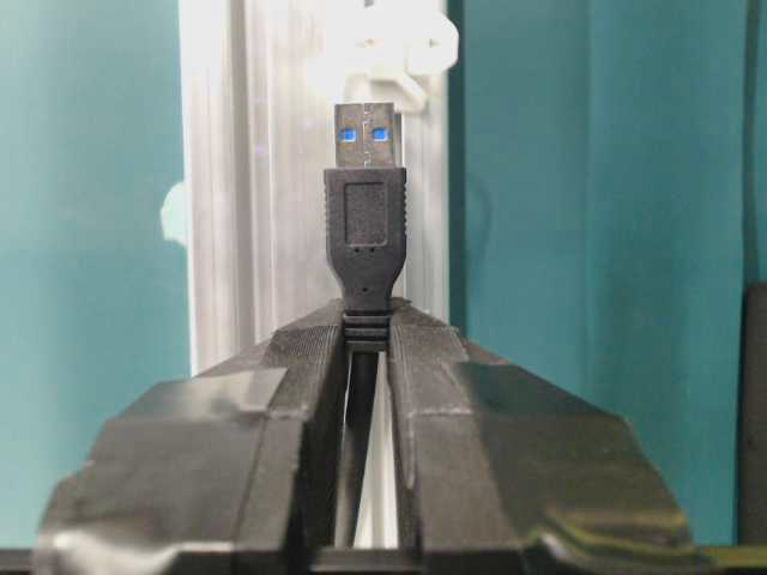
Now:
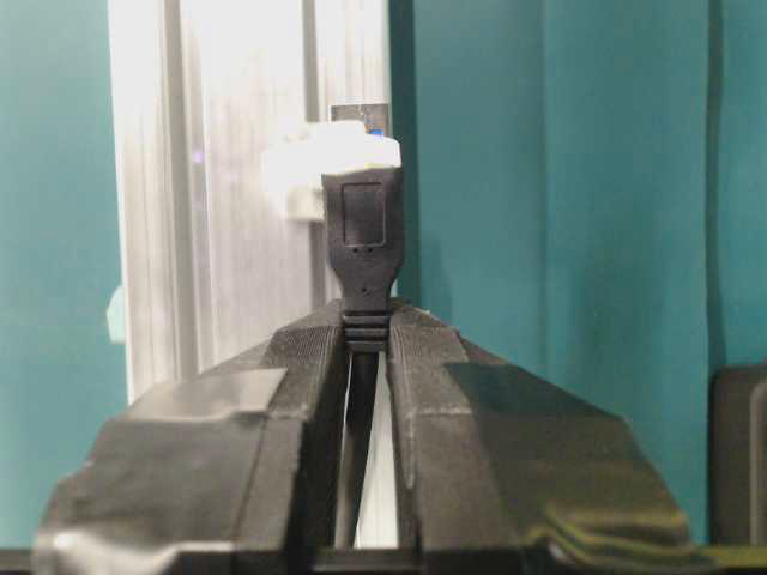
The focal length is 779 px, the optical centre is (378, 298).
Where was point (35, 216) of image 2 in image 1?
[92, 114]
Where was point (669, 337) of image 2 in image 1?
[704, 251]
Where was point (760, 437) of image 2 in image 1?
out of view
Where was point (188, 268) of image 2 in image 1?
[243, 164]
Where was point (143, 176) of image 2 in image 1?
[201, 70]
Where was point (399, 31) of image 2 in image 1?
out of view
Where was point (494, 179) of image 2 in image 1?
[538, 90]
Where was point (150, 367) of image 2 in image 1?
[205, 258]
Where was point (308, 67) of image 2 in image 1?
out of view
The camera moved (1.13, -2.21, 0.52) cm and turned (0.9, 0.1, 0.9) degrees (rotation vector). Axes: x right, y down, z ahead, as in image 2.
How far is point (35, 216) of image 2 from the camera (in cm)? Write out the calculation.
In image 1: (92, 114)
Lens distortion: small
Without the rotation = (92, 114) rotated by (-0.9, -0.1, -0.9) degrees = (89, 131)
Shift in y = 131 − 216 = -85 px
Pixels from centre = 131 − 298 = -167 px
Depth = (focal length × move down − pixels from centre × move ahead) ÷ shift = (779 × (-2.21) − (-167) × 0.52) ÷ (-85) = (-1721.59 − (-86.84)) ÷ (-85) = -1634.75 ÷ (-85) = 19.2 cm
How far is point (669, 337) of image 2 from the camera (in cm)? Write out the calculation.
In image 1: (704, 251)
Lens distortion: small
Without the rotation = (704, 251) rotated by (-0.9, -0.1, -0.9) degrees = (701, 258)
Shift in y = 258 − 337 = -79 px
Pixels from centre = 258 − 298 = -40 px
Depth = (focal length × move down − pixels from centre × move ahead) ÷ shift = (779 × (-2.21) − (-40) × 0.52) ÷ (-79) = (-1721.59 − (-20.8)) ÷ (-79) = -1700.79 ÷ (-79) = 21.5 cm
